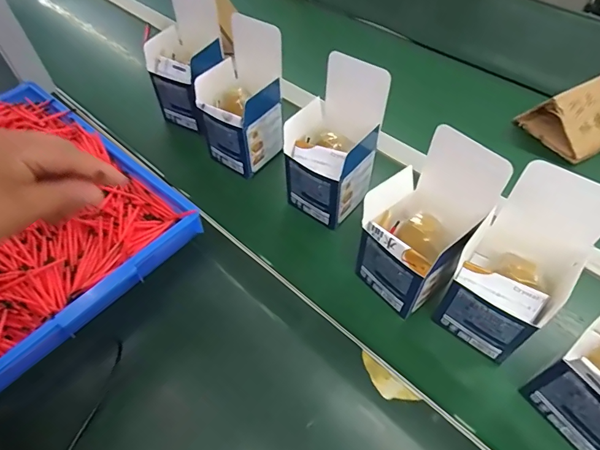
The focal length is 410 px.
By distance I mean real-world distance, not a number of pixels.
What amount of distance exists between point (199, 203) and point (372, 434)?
1.789 feet

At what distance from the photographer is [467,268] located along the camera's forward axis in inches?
15.28

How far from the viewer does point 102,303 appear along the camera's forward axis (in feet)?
1.450

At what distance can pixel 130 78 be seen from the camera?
0.784 metres

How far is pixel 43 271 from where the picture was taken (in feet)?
1.503

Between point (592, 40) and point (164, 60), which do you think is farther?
point (592, 40)

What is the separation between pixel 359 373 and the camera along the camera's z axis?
0.421 metres

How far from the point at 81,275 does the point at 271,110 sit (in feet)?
1.032

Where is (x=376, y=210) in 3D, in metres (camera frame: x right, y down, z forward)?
(0.080, -0.015, 0.427)

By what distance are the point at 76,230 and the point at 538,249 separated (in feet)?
1.689

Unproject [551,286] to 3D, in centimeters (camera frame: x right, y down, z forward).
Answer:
(23.7, 5.8, 38.5)

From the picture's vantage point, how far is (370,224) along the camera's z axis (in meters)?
0.423

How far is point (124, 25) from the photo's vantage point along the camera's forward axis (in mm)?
1072

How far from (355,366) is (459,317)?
0.118m

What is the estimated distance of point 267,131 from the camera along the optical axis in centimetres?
57.0

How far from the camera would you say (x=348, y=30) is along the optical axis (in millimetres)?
906

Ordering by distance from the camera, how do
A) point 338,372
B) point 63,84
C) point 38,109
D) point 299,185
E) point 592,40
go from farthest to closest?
1. point 592,40
2. point 63,84
3. point 38,109
4. point 299,185
5. point 338,372

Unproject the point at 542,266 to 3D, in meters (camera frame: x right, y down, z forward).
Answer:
(0.230, 0.039, 0.385)

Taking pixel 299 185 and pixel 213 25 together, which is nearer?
pixel 299 185

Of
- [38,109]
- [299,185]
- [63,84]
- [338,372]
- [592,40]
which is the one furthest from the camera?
[592,40]

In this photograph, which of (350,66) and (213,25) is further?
(213,25)

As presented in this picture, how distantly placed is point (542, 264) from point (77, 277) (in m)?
0.493

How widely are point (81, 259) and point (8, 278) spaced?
0.240 feet
